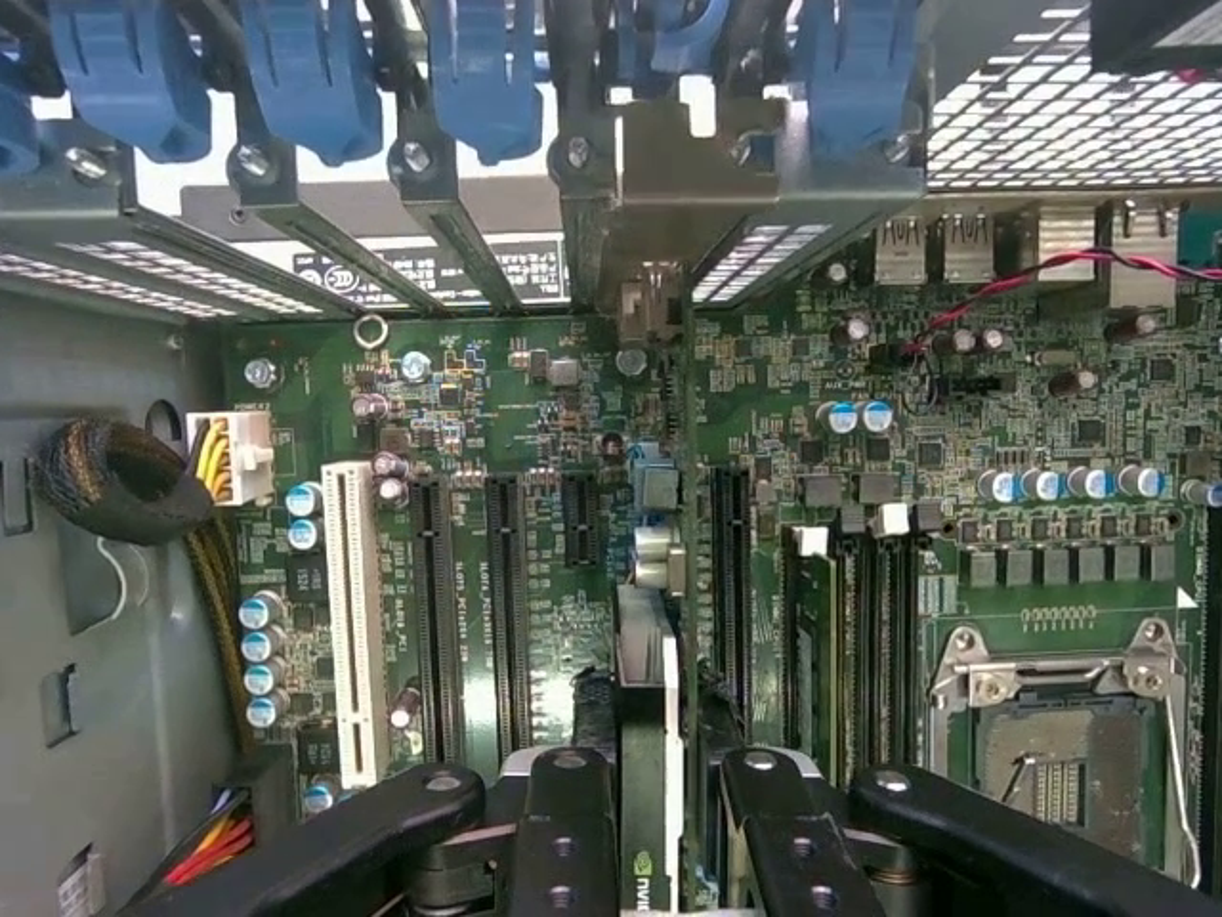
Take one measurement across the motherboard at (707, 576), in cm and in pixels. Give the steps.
True span ≈ 27.3 cm
Edges: (243, 572), (1205, 581)
Span in pixels = sqrt((1205 - 243)^2 + (581 - 572)^2) = 962 px
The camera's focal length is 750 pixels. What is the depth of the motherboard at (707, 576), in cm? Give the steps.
Distance = focal length * true span / span in pixels = 750 * 27.3 / 962 = 21.3 cm
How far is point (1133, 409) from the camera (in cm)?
21.1
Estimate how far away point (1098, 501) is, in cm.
21.2
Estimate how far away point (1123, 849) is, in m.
0.218
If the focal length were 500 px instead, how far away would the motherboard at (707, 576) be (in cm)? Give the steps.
Distance = focal length * true span / span in pixels = 500 * 27.3 / 962 = 14.2 cm
